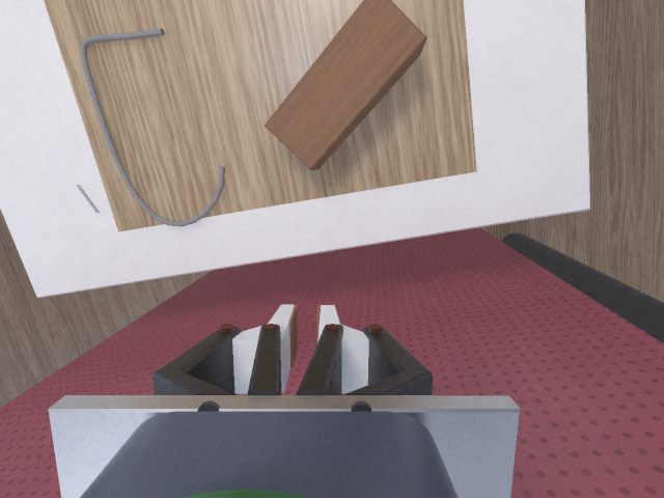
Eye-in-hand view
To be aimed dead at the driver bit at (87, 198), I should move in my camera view up.
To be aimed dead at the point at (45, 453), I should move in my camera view down.
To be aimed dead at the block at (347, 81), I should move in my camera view up.
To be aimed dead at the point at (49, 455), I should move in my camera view down.
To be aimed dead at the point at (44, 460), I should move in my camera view down.
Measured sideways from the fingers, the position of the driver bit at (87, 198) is 24.7 centimeters to the left.
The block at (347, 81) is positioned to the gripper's right.
